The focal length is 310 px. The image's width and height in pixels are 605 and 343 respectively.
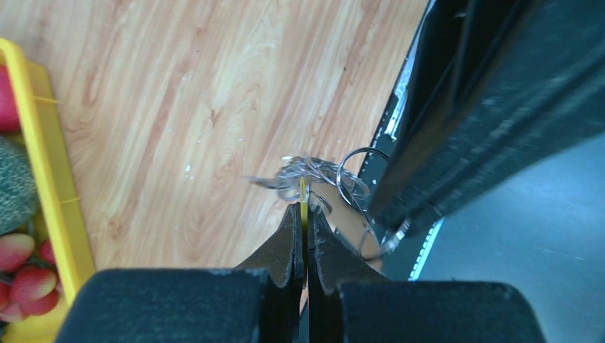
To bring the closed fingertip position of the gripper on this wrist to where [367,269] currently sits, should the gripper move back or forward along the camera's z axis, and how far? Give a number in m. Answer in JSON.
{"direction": "back", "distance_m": 0.068}

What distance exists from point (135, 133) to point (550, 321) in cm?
63.1

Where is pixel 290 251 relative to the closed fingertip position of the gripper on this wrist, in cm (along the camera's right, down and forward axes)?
(-0.4, 0.6, -5.7)

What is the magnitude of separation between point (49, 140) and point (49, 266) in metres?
0.152

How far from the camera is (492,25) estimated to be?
8.1 cm

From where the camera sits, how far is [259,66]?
0.398m

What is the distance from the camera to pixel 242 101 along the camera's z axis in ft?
1.315

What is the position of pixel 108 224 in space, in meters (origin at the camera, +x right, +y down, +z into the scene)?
(-0.265, 0.066, 0.405)

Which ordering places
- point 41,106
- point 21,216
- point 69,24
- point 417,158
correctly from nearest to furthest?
point 417,158 → point 21,216 → point 41,106 → point 69,24

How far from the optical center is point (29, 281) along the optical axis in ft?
1.127

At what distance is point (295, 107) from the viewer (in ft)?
1.326

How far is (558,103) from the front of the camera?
6.3 centimetres

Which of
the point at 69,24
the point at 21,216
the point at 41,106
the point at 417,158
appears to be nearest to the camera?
the point at 417,158

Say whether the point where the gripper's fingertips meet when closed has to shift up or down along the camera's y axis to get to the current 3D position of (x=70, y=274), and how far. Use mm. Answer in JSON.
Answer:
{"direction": "down", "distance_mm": 96}

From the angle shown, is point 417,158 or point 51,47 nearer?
point 417,158

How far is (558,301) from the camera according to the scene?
43.6 cm

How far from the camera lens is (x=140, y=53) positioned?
1.283 feet

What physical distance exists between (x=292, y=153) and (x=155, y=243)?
219 mm

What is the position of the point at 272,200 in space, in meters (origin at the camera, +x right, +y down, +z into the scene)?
(-0.047, 0.034, 0.412)

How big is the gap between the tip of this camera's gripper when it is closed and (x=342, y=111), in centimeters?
28.0

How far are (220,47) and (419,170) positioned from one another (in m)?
0.379

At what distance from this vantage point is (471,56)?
0.081 m

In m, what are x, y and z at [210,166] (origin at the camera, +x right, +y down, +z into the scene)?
(-0.129, -0.010, 0.405)

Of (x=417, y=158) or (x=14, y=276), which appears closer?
(x=417, y=158)

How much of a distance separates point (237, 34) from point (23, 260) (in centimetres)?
36.4

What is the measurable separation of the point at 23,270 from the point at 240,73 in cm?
34.1

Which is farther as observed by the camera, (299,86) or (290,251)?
(299,86)
